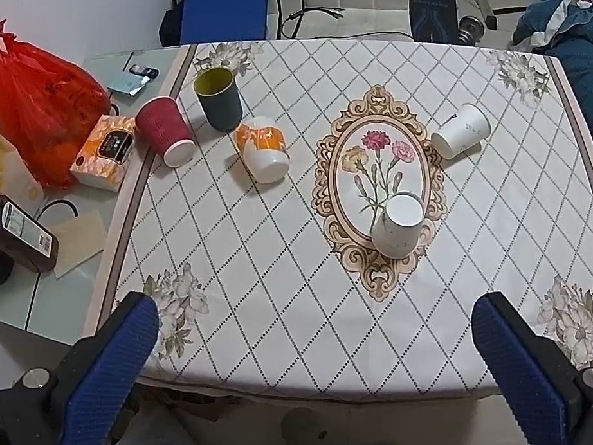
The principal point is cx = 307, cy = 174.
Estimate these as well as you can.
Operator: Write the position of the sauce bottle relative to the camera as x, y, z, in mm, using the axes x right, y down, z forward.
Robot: [-463, 84, 480]
